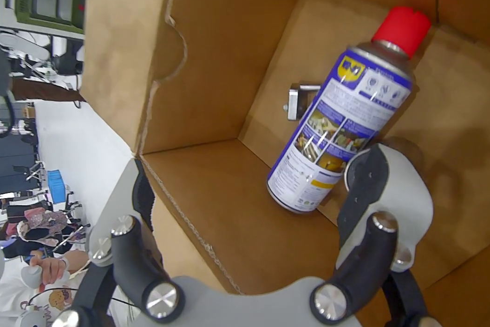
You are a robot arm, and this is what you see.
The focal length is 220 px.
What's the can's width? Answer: Approx. 62 mm.
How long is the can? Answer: Approx. 203 mm.
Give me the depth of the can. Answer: Approx. 181 mm.
